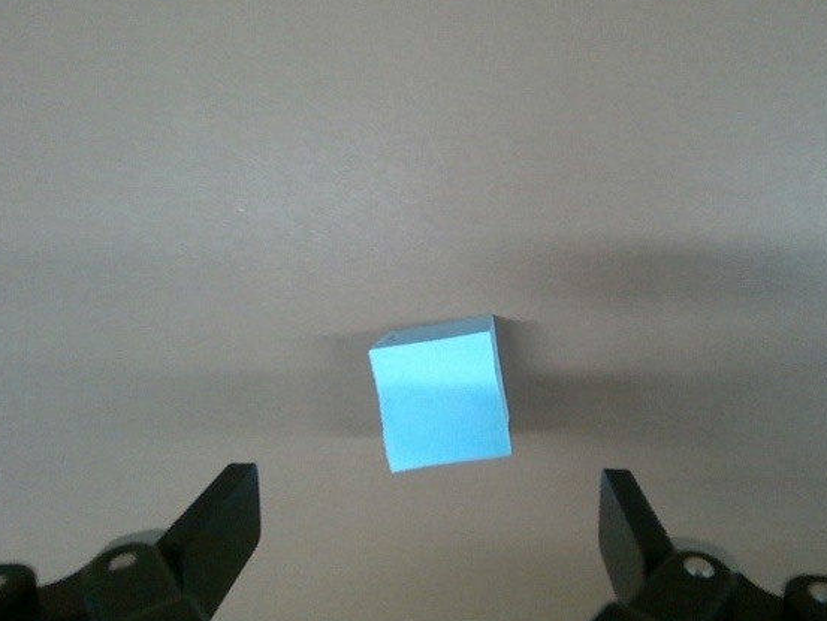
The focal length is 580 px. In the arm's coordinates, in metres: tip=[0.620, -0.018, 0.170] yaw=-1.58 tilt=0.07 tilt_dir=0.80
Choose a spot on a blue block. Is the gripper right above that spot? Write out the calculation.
Blue block: pixel (437, 374)
Spot straight below the gripper: (456, 407)
Gap right in the image ≈ -0.009 m
Gap up in the image ≈ 0.016 m
Image right, in the arm's axes = (cos(yaw), sin(yaw)) = (cos(-1.58), sin(-1.58)) = (-0.009, -1.000)
Image up, in the arm's axes = (-sin(yaw), cos(yaw)) = (1.000, -0.009)
Move = gap right · image right + gap up · image up = -0.009 · (-0.009, -1.000) + 0.016 · (1.000, -0.009) = (0.016, 0.009) m
New position = tip + move = (0.620, -0.018) + (0.016, 0.009) = (0.636, -0.009) m
Distance to move = √(0.016² + 0.009²) = 0.018 m
Lined up (within 0.02 m)? 0.018 < 0.02, so yes
